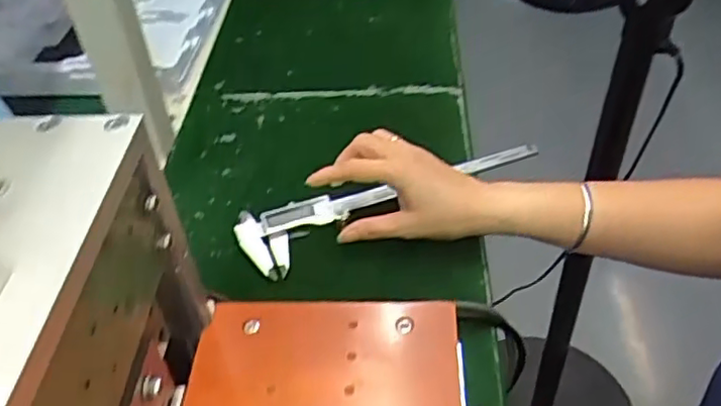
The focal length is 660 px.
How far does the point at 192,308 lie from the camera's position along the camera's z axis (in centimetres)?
37.2

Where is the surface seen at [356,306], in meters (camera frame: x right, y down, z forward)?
(-0.002, 0.058, 0.372)

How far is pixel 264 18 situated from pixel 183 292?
57.8cm

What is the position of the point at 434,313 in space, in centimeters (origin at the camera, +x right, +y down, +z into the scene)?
(4.1, 6.1, 36.7)

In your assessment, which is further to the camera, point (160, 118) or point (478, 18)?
point (478, 18)

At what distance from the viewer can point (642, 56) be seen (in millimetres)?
710

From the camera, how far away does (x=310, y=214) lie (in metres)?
0.57

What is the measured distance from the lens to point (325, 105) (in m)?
0.72

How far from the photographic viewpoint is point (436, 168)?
0.54m

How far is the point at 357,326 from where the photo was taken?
1.190 feet

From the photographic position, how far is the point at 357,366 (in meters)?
0.34

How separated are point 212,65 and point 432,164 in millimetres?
383

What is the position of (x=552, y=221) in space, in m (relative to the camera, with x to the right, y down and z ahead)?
(0.151, 0.015, 0.523)

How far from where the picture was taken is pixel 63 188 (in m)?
0.27

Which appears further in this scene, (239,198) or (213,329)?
(239,198)

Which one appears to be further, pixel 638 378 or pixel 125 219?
pixel 638 378

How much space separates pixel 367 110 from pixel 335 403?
1.396 ft

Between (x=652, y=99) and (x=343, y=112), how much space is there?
34.2 cm

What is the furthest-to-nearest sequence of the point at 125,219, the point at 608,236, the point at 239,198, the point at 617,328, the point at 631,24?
1. the point at 617,328
2. the point at 631,24
3. the point at 239,198
4. the point at 608,236
5. the point at 125,219

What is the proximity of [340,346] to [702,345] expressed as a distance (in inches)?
35.07

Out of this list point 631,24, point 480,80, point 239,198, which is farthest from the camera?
point 480,80

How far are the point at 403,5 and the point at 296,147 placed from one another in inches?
13.47

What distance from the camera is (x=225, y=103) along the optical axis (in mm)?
729
